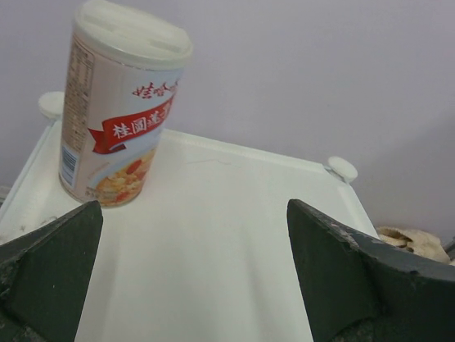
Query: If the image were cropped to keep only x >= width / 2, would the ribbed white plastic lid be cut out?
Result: yes
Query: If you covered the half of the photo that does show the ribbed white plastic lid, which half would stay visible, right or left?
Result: right
